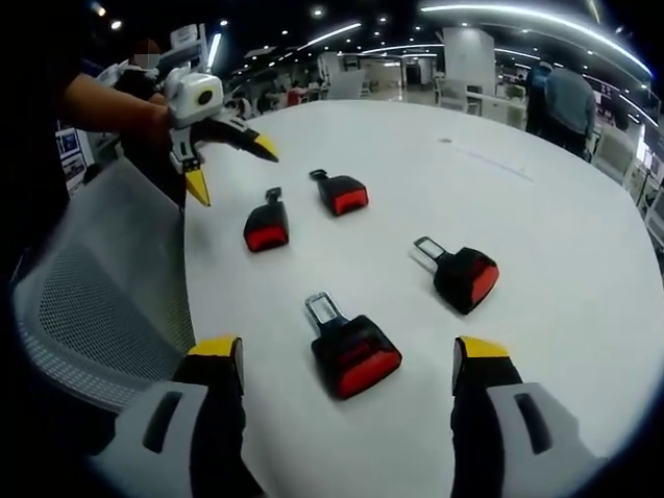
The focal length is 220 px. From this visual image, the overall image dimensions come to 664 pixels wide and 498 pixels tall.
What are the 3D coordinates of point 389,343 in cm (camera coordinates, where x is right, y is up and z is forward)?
(3.9, -6.4, 13.7)

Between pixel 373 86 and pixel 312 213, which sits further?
pixel 373 86

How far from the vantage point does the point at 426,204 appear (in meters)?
0.289

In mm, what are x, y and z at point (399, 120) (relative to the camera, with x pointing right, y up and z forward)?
(264, 508, 734)

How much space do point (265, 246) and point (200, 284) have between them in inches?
3.93

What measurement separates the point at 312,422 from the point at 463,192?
363mm

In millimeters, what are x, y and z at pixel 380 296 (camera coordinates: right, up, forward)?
(44, -43, 195)

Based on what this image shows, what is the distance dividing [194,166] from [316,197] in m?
0.195

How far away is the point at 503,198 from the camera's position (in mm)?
277

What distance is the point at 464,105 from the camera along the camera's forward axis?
212.3cm

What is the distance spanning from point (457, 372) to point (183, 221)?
50.0 centimetres

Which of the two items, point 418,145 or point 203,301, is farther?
point 418,145

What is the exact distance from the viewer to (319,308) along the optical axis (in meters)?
0.195

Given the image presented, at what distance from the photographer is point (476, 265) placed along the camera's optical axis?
16.1cm

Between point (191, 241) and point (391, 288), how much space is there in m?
0.323

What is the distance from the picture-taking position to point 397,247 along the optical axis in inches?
9.35

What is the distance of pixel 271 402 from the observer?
135mm

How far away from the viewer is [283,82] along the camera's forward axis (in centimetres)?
470.6

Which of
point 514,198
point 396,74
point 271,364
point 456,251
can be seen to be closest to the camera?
point 271,364

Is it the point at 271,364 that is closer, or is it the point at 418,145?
the point at 271,364

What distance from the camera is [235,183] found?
472 millimetres

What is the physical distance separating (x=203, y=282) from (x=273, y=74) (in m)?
6.747

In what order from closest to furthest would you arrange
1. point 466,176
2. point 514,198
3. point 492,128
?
point 514,198, point 466,176, point 492,128
